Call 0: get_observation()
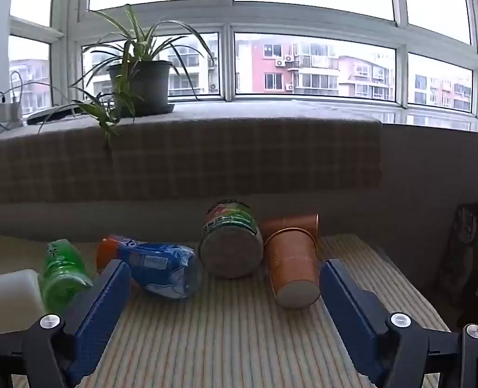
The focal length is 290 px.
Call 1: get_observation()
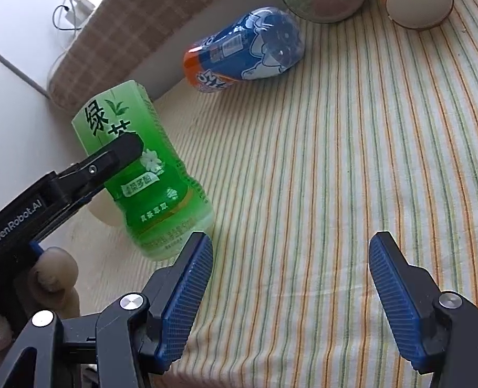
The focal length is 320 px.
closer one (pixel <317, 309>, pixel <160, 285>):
Pixel <160, 285>
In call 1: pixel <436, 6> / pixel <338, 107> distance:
10.8 cm
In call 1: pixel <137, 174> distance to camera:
19.9 cm
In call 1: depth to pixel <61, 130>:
67.6 cm
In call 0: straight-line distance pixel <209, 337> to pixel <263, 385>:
8.2 cm
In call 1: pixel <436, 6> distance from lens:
16.7 cm
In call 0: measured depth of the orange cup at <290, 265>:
31.6 cm
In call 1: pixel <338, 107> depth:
22.4 cm
